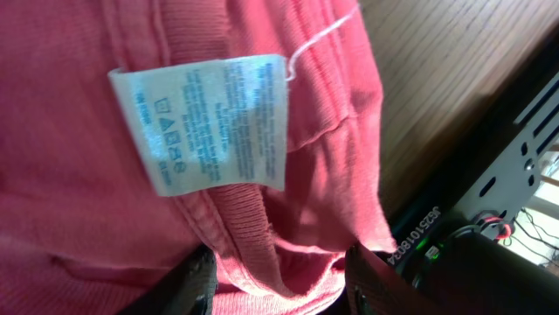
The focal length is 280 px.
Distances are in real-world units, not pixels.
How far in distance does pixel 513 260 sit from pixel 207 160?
161 millimetres

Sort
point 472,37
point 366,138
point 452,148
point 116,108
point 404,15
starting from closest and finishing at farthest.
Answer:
1. point 116,108
2. point 366,138
3. point 404,15
4. point 472,37
5. point 452,148

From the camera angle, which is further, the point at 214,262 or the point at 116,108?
the point at 214,262

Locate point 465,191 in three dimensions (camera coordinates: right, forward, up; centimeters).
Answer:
(11.1, 16.9, -2.0)

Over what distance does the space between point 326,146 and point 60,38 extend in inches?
2.50

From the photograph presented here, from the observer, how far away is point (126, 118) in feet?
0.200

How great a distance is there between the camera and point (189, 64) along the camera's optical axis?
0.060 meters

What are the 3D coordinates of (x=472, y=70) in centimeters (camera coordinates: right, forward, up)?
(12.0, 17.7, 5.5)

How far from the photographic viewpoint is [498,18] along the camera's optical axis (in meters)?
0.171

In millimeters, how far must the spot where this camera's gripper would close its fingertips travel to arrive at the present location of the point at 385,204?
112

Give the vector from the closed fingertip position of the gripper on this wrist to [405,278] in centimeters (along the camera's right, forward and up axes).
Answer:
(7.5, 7.3, -3.8)

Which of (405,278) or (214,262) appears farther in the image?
(405,278)

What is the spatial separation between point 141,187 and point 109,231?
15mm

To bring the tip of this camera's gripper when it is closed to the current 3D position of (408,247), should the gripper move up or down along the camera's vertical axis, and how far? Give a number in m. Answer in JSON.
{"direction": "down", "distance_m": 0.020}

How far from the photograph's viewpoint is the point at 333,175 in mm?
81

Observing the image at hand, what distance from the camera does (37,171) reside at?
0.063 meters

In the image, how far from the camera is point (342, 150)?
7.9 centimetres

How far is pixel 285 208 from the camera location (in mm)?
91

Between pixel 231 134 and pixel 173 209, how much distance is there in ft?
0.084

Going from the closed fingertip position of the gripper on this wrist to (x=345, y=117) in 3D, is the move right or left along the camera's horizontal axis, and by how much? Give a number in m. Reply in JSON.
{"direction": "right", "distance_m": 0.018}

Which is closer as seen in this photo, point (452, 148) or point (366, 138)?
point (366, 138)

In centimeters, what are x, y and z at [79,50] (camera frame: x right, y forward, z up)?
(-4.0, 5.6, 2.1)

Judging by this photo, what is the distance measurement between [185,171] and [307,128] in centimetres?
3.4

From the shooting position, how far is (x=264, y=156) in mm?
77

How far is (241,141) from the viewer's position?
7.3 cm

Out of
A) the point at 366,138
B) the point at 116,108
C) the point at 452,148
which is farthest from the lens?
the point at 452,148

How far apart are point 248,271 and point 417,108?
137 mm
